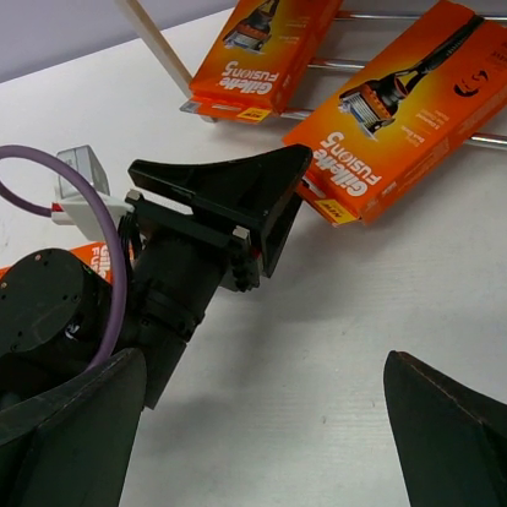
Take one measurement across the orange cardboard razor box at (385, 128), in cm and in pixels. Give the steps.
Actual span ≈ 19.3 cm
Opposite edges: (305, 198), (502, 27)
Apparent span = √((502 - 305)² + (198 - 27)²) = 261 px
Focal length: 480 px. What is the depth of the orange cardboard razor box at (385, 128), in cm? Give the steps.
Depth = focal length × actual span / apparent span = 480 × 19.3 / 261 = 35.5 cm
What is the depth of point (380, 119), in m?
0.366
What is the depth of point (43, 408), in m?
0.095
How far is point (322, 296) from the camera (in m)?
0.394
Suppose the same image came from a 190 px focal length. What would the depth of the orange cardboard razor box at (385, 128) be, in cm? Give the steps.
Depth = focal length × actual span / apparent span = 190 × 19.3 / 261 = 14.0 cm
